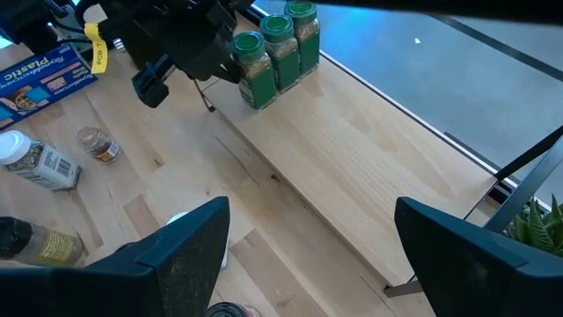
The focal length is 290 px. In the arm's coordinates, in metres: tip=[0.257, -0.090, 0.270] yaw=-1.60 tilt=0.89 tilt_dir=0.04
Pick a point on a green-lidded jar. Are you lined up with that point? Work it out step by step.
Green-lidded jar: at (257, 84)
Going straight down, the gripper lands at: (314, 292)
Error right in the picture ≈ -0.067 m
Error up in the picture ≈ 0.254 m
Picture right, in the arm's axes = (cos(yaw), sin(yaw)) = (cos(-1.60), sin(-1.60)) = (-0.029, -1.000)
Picture up, in the arm's axes = (-sin(yaw), cos(yaw)) = (1.000, -0.029)
Move = error right × picture right + error up × picture up = -0.067 × (-0.029, -1.000) + 0.254 × (1.000, -0.029) = (0.256, 0.060) m
Goal = tip + move = (0.257, -0.090) + (0.256, 0.060) = (0.513, -0.030) m
Distance to move = √(0.256² + 0.060²) = 0.263 m
Lined up (within 0.02 m)? 0.263 ≥ 0.02, so no
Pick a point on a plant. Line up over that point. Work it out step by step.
Plant: at (537, 230)
Going straight down, the gripper lands at: (314, 292)
Error right in the picture ≈ 0.228 m
Error up in the picture ≈ 0.047 m
Picture right, in the arm's axes = (cos(yaw), sin(yaw)) = (cos(-1.60), sin(-1.60)) = (-0.029, -1.000)
Picture up, in the arm's axes = (-sin(yaw), cos(yaw)) = (1.000, -0.029)
Move = error right × picture right + error up × picture up = 0.228 × (-0.029, -1.000) + 0.047 × (1.000, -0.029) = (0.040, -0.229) m
Goal = tip + move = (0.257, -0.090) + (0.040, -0.229) = (0.297, -0.319) m
Distance to move = √(0.040² + (-0.229)²) = 0.232 m
Lined up before the move (within 0.02 m)? 0.232 ≥ 0.02, so no
